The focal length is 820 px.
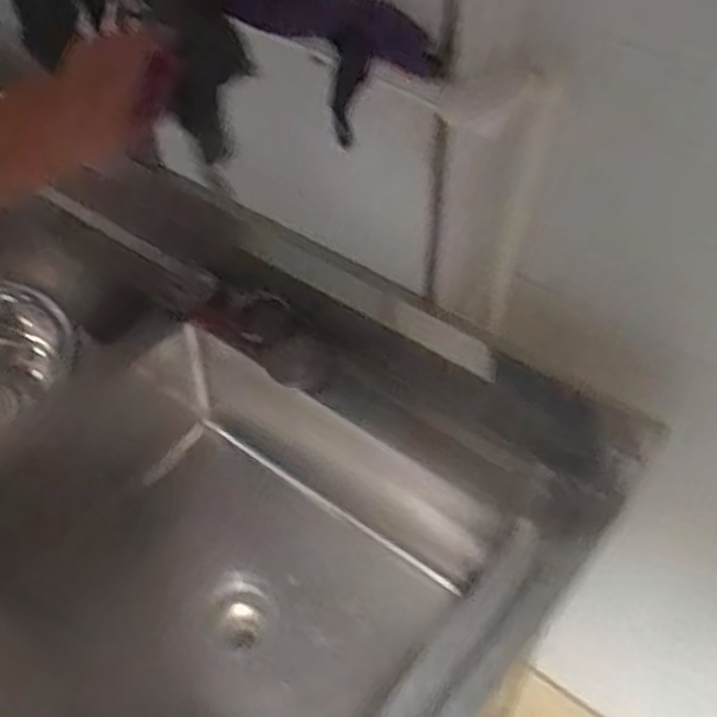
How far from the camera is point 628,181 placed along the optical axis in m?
0.905

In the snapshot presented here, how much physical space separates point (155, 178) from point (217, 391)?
30.6 cm

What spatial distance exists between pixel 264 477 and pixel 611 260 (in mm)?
538

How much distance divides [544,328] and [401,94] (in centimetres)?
52.5

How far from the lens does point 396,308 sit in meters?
0.950

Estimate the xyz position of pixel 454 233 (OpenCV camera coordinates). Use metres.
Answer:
(0.096, -0.124, 0.827)

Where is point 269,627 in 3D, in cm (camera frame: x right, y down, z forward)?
(-11.3, 34.2, 101.9)

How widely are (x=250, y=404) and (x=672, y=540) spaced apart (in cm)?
69.0

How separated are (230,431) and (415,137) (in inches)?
22.63

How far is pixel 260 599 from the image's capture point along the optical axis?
104.2 centimetres

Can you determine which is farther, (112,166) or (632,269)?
(112,166)

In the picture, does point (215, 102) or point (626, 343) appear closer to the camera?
point (215, 102)

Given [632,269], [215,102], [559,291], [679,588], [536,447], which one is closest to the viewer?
[215,102]

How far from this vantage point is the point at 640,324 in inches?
41.96

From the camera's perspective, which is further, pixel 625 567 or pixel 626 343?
pixel 625 567

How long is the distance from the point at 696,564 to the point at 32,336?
107.7cm

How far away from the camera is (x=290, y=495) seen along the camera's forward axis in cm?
111.9

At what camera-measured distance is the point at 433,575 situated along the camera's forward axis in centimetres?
103.5

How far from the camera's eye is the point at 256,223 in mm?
1031

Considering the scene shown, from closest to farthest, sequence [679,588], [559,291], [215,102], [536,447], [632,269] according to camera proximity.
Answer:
[215,102] → [536,447] → [632,269] → [559,291] → [679,588]

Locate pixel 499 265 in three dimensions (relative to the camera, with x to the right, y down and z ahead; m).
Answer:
(0.140, -0.092, 0.825)

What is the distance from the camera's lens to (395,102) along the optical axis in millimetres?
739

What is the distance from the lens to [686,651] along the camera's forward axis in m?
1.345
